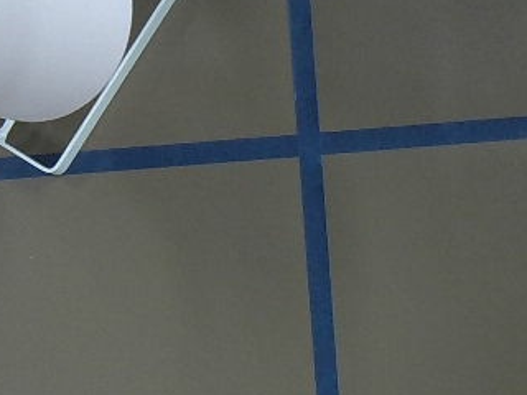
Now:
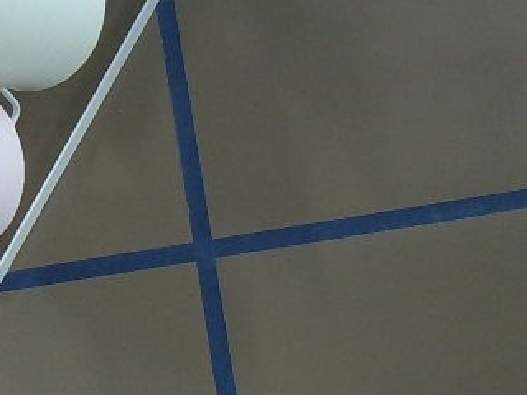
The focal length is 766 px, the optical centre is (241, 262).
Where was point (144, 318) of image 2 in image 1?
[233, 218]
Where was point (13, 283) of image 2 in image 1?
[85, 165]
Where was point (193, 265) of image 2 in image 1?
[295, 161]
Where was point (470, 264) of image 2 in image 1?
out of view
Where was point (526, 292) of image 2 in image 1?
out of view
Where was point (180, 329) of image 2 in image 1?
[274, 234]
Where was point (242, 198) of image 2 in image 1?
[359, 87]
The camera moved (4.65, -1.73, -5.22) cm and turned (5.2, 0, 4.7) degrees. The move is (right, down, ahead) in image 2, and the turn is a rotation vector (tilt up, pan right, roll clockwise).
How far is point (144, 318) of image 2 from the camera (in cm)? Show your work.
In image 1: (233, 218)
Lens distortion: small
Corrected for the turn = (233, 218) rotated by (-5.2, 0, -4.7) degrees = (232, 288)
Parallax in x = 232 - 144 = 88 px
Pixels from centre = 232 - 241 = -9 px
Depth = (focal length · move right - pixels from centre · move ahead) / parallax = (766 · 4.65 - (-9) · (-5.22)) / 88 = (3561.9 - 46.98) / 88 = 3514.92 / 88 = 39.9 cm
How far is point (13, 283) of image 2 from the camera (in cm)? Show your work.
In image 1: (85, 165)
Lens distortion: small
Corrected for the turn = (85, 165) rotated by (-5.2, 0, -4.7) degrees = (81, 248)
Parallax in x = 81 - 13 = 68 px
Pixels from centre = 81 - 241 = -160 px
Depth = (focal length · move right - pixels from centre · move ahead) / parallax = (766 · 4.65 - (-160) · (-5.22)) / 68 = (3561.9 - 835.2) / 68 = 2726.7 / 68 = 40.1 cm
